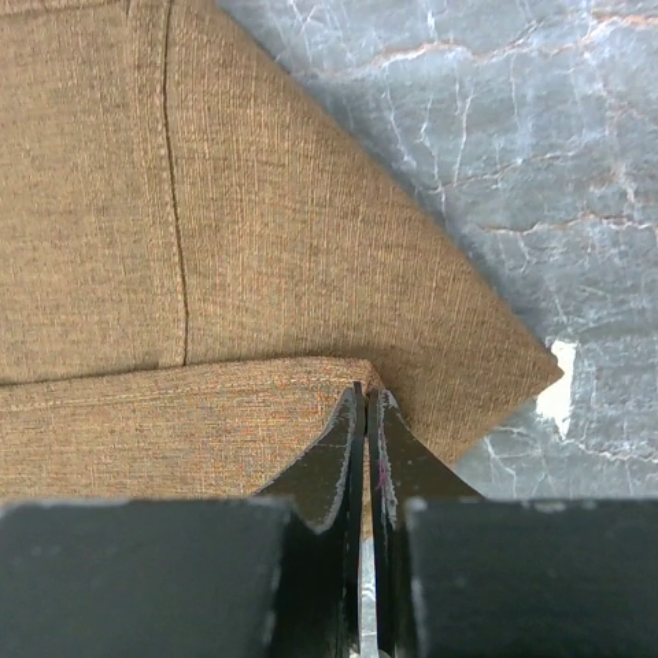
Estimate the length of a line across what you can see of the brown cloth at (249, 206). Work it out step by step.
Actual size ≈ 14.6 cm
Opposite edges: (249, 39), (249, 490)
Apparent size = 490 - 39 = 451 px
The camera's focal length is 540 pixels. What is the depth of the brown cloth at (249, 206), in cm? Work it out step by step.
Depth = focal length × actual size / apparent size = 540 × 14.6 / 451 = 17.5 cm
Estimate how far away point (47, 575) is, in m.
0.031
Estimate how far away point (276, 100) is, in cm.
14.9
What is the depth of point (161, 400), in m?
0.191
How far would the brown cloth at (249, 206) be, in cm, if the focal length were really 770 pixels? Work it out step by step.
Depth = focal length × actual size / apparent size = 770 × 14.6 / 451 = 24.9 cm
